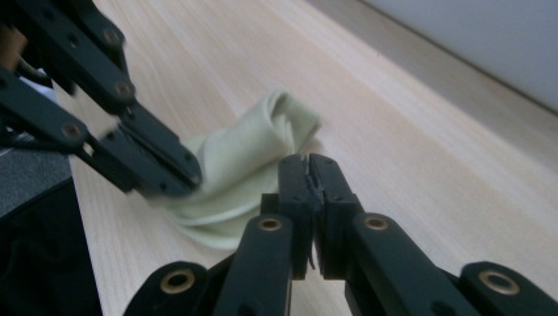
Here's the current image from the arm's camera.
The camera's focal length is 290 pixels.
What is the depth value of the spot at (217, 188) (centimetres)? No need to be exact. 11 centimetres
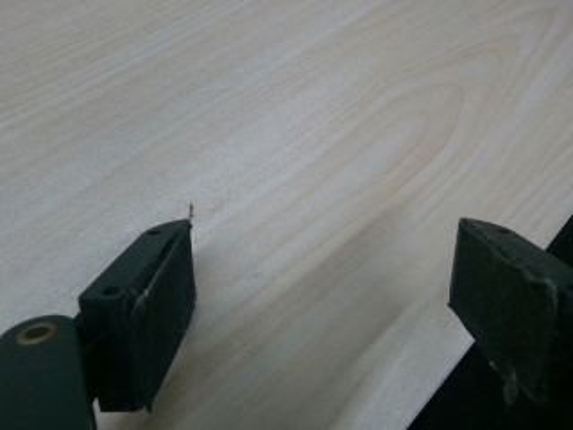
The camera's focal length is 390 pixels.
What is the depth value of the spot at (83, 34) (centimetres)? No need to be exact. 13 centimetres
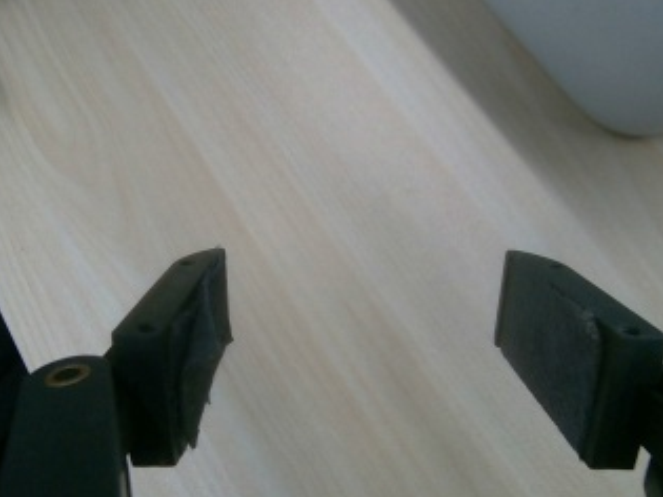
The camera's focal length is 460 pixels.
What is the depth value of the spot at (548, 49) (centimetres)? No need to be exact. 18 centimetres
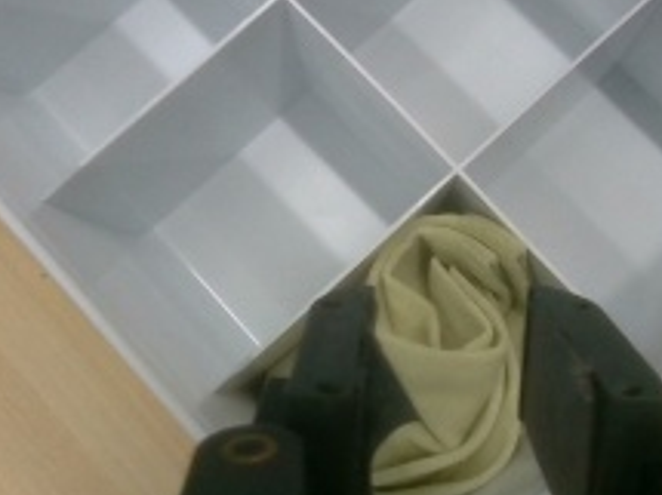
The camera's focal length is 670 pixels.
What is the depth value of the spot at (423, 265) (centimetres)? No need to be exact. 16 centimetres
